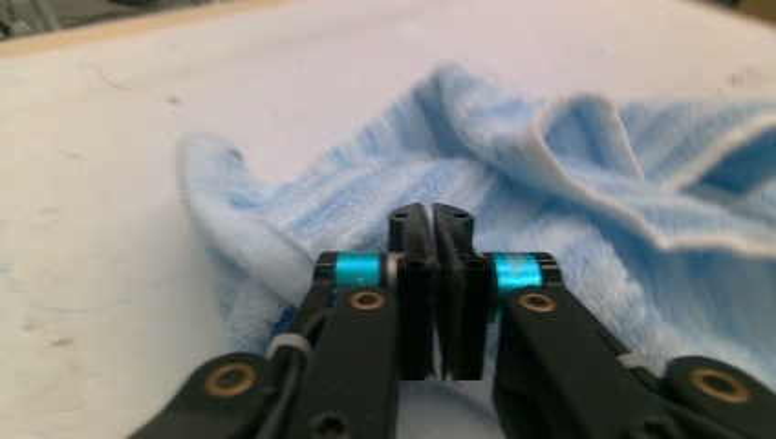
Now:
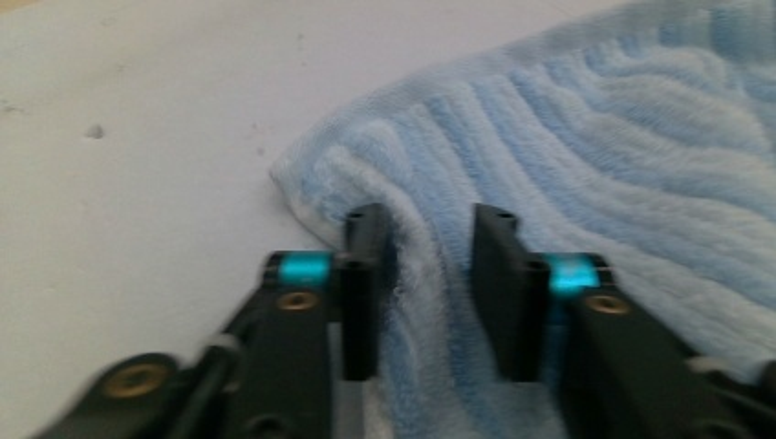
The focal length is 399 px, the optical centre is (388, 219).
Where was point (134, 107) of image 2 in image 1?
[194, 90]
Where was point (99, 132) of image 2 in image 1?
[176, 101]
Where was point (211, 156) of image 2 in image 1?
[244, 115]
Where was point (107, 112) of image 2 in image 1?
[177, 92]
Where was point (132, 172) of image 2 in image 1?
[195, 120]
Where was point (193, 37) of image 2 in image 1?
[230, 58]
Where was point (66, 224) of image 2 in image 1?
[157, 141]
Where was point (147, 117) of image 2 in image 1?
[203, 96]
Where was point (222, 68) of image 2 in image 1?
[250, 75]
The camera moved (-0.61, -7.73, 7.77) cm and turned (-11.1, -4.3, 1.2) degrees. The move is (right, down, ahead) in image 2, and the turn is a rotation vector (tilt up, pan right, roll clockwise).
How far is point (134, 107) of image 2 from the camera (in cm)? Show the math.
Same point in image 1: (194, 90)
Lens distortion: small
Corrected for the turn = (194, 90) rotated by (11.1, 4.3, -1.2) degrees = (212, 8)
Disparity in y = 8 - 107 = -99 px
Pixels from centre = 8 - 219 = -211 px
Depth = (focal length * move down - pixels from centre * move ahead) / disparity = (399 * (-7.73) - (-211) * 7.77) / (-99) = (-3084.27 - (-1639.47)) / (-99) = -1444.8 / (-99) = 14.6 cm
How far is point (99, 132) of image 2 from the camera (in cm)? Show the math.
Same point in image 1: (176, 101)
Lens distortion: small
Corrected for the turn = (176, 101) rotated by (11.1, 4.3, -1.2) degrees = (195, 22)
Disparity in y = 22 - 132 = -110 px
Pixels from centre = 22 - 219 = -197 px
Depth = (focal length * move down - pixels from centre * move ahead) / disparity = (399 * (-7.73) - (-197) * 7.77) / (-110) = (-3084.27 - (-1530.69)) / (-110) = -1553.58 / (-110) = 14.1 cm
